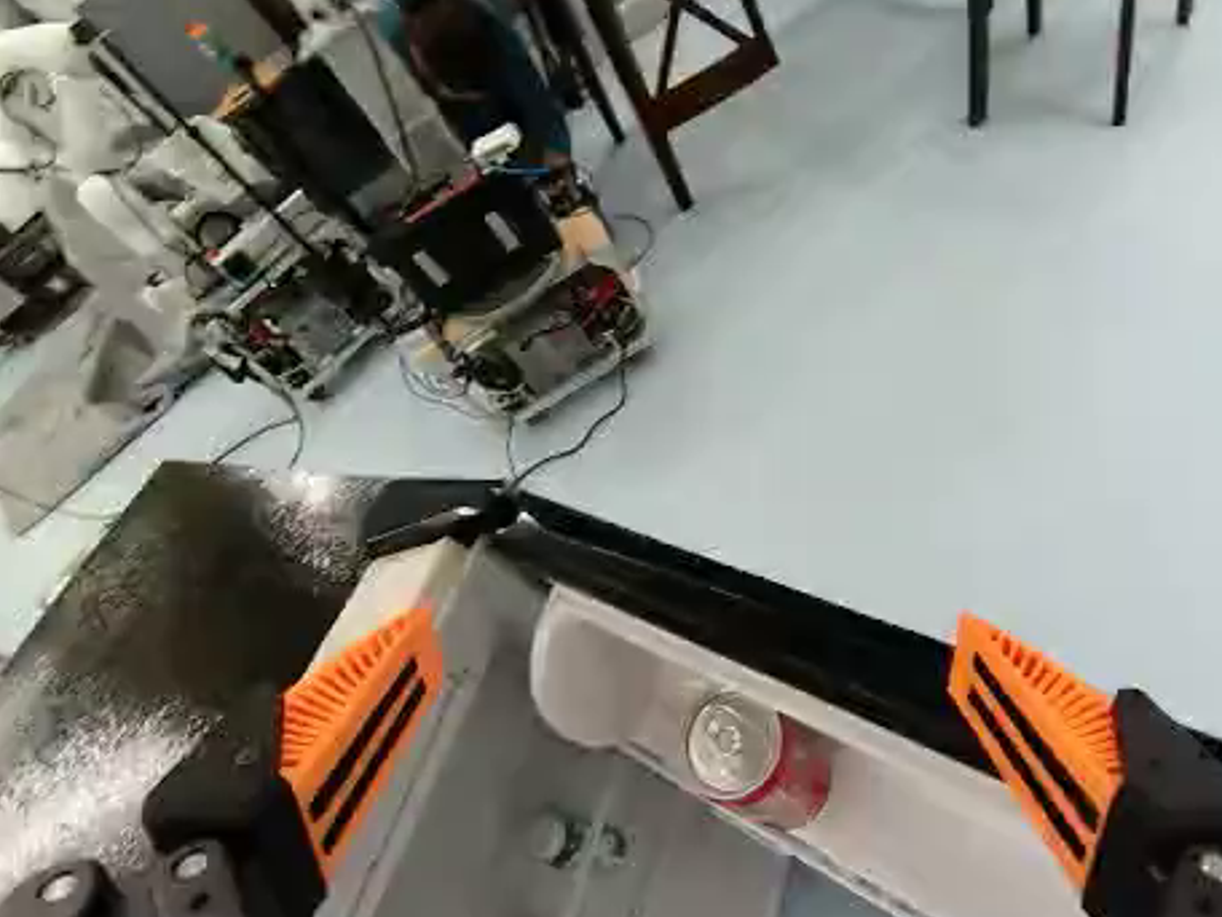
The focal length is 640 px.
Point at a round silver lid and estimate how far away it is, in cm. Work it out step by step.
Pixel: (735, 733)
Opposite edges: (687, 745), (778, 745)
Size in pixels = 778 − 687 = 91 px
Actual size ≈ 4.5 cm
Distance = focal length × actual size ÷ size in pixels = 640 × 4.5 ÷ 91 = 31.6 cm
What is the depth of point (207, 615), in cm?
40.5
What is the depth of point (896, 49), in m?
2.120
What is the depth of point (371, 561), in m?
0.372
